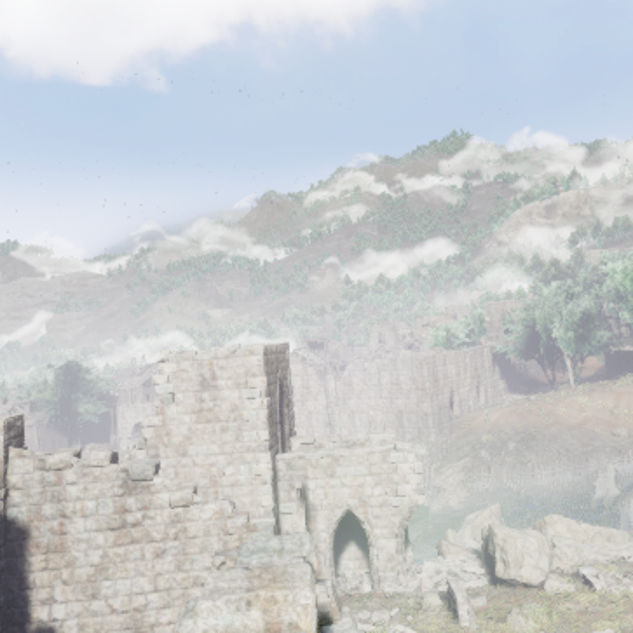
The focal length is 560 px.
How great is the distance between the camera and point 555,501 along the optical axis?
37012 millimetres

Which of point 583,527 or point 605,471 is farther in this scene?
point 605,471

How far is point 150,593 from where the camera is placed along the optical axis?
17.9 m

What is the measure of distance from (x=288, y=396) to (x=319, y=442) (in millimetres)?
2666

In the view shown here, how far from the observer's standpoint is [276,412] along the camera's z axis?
24.6m

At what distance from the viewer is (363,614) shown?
63.4 ft

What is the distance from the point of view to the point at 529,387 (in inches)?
2652

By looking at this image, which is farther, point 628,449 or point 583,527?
point 628,449

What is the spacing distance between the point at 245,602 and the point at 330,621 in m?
10.5

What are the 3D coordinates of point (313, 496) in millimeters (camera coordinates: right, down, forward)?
(-44, 7297, 23553)

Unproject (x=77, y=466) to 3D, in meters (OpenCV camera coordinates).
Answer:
(-7.27, 4.57, 18.13)

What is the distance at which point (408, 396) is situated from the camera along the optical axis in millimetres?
49419

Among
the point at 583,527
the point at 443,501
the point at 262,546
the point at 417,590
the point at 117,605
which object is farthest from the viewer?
the point at 443,501

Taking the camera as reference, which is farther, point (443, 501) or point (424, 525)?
point (443, 501)

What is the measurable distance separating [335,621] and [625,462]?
3147cm

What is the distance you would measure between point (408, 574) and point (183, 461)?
10023 mm

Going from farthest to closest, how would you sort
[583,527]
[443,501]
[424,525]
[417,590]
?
[443,501]
[424,525]
[583,527]
[417,590]

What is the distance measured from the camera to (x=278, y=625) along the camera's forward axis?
12.1 ft

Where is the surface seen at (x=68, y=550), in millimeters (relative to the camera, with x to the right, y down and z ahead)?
(-7369, 6982, 17965)

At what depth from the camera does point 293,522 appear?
77.5 ft

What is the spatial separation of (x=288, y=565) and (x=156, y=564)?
15568mm

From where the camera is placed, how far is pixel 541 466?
42.5 metres

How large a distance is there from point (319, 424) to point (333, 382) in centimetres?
461
